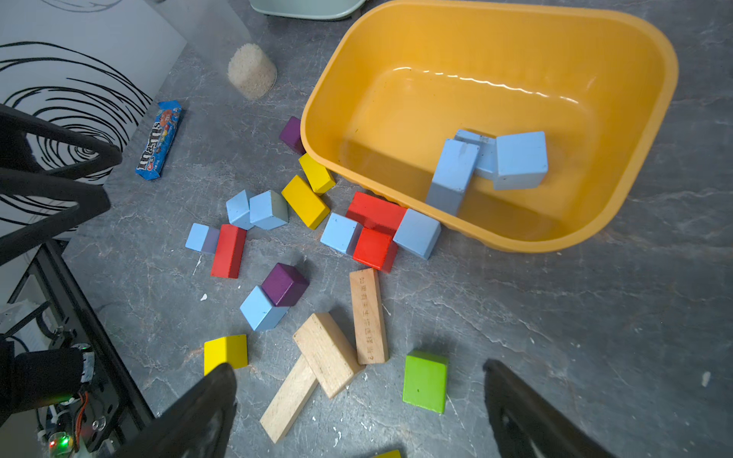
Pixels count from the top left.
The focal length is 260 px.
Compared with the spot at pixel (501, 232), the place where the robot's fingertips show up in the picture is lower.
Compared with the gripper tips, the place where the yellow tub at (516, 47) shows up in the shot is higher.
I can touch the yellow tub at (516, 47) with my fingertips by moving 13 cm to the right, 12 cm up and 19 cm forward.
